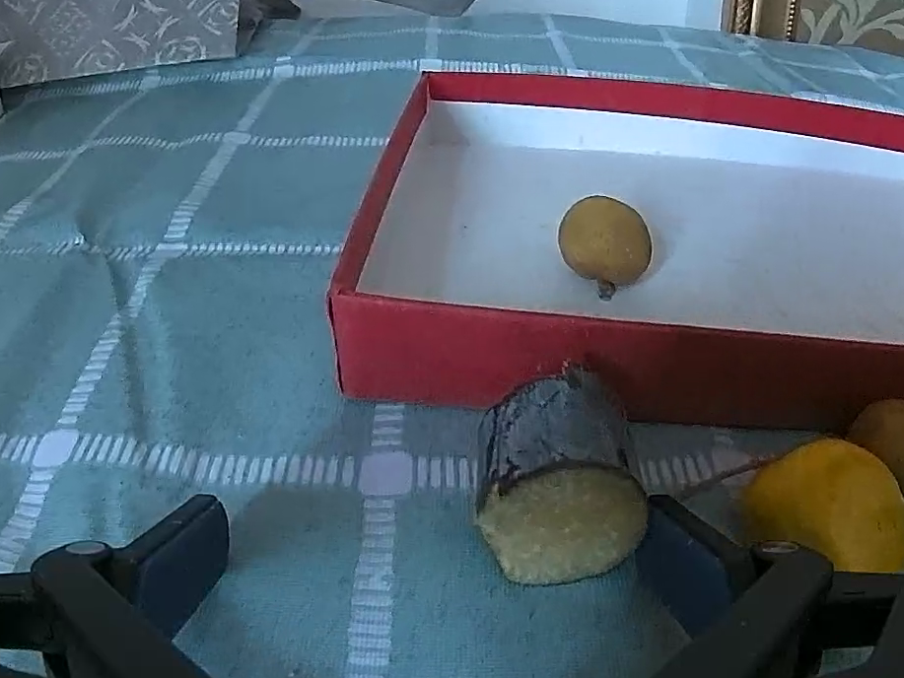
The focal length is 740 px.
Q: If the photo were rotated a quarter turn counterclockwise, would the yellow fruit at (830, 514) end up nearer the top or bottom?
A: top
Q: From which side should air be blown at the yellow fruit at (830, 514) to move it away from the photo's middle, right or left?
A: left
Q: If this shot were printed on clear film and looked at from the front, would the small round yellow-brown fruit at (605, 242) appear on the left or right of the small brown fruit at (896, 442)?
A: left
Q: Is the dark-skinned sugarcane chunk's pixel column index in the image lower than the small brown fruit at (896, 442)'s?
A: yes
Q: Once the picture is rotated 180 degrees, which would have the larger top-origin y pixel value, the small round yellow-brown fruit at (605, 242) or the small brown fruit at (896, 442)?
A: the small round yellow-brown fruit
